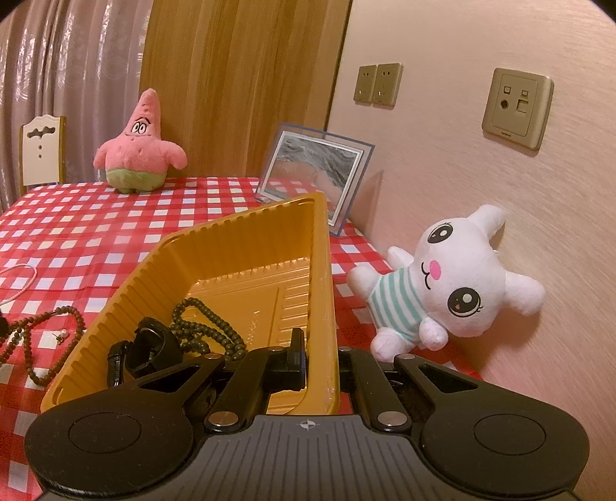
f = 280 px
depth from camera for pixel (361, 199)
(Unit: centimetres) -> Roughly 56.4 centimetres
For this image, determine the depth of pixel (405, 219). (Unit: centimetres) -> Roughly 43.9 centimetres
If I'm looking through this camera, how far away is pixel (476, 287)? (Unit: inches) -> Roughly 8.4 inches
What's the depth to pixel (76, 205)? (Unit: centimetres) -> Roughly 48.3 centimetres
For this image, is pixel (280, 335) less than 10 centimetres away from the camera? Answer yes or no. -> No
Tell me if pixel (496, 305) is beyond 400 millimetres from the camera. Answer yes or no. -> No
